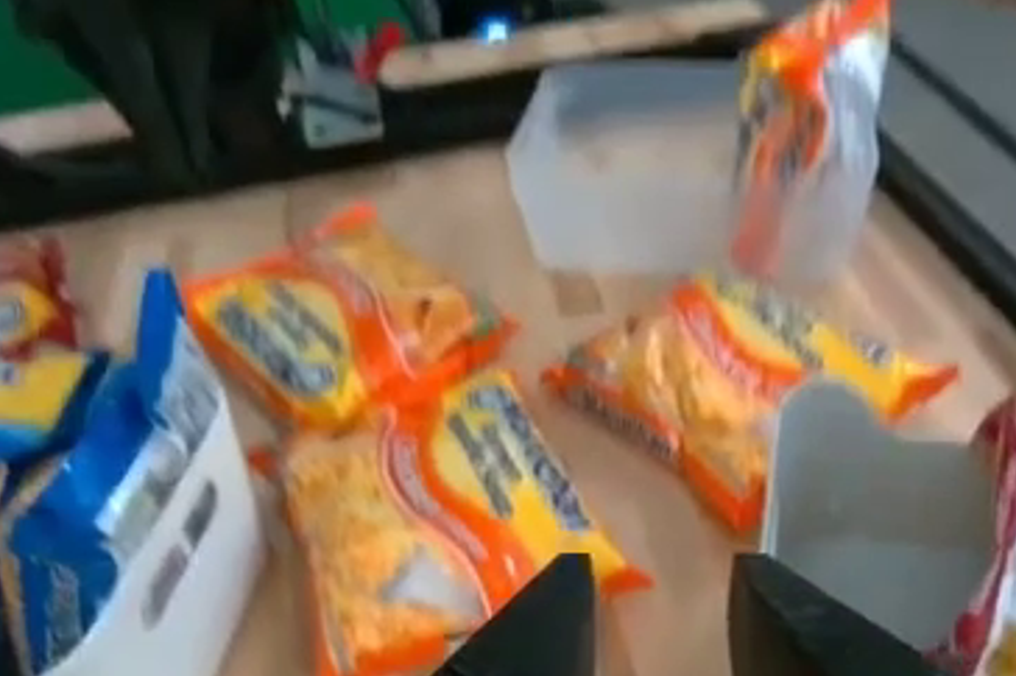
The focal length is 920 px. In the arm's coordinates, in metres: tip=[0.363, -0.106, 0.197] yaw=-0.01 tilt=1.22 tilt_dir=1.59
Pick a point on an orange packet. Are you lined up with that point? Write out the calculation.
Orange packet: at (341, 328)
Where the gripper would land, going straight down: below the image
Offset right in the image ~ -0.142 m
Offset up in the image ~ 0.295 m
Image right, in the arm's axes = (cos(yaw), sin(yaw)) = (cos(-0.01), sin(-0.01)) = (1.000, -0.010)
Image up, in the arm's axes = (-sin(yaw), cos(yaw)) = (0.010, 1.000)
Move = offset right * image right + offset up * image up = -0.142 * (1.000, -0.010) + 0.295 * (0.010, 1.000) = (-0.139, 0.296) m
Goal = tip + move = (0.363, -0.106) + (-0.139, 0.296) = (0.224, 0.190) m
Distance to move = sqrt((-0.139)**2 + 0.296**2) = 0.327 m
Lined up (within 0.02 m)? 0.327 >= 0.02, so no
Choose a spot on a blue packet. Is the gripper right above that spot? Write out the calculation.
Blue packet: at (76, 520)
Where the gripper would land, going straight down: below the image
Offset right in the image ~ -0.153 m
Offset up in the image ~ 0.098 m
Image right, in the arm's axes = (cos(yaw), sin(yaw)) = (cos(-0.01), sin(-0.01)) = (1.000, -0.010)
Image up, in the arm's axes = (-sin(yaw), cos(yaw)) = (0.010, 1.000)
Move = offset right * image right + offset up * image up = -0.153 * (1.000, -0.010) + 0.098 * (0.010, 1.000) = (-0.152, 0.100) m
Goal = tip + move = (0.363, -0.106) + (-0.152, 0.100) = (0.211, -0.006) m
Distance to move = sqrt((-0.152)**2 + 0.100**2) = 0.182 m
Lined up (within 0.02 m)? 0.182 >= 0.02, so no
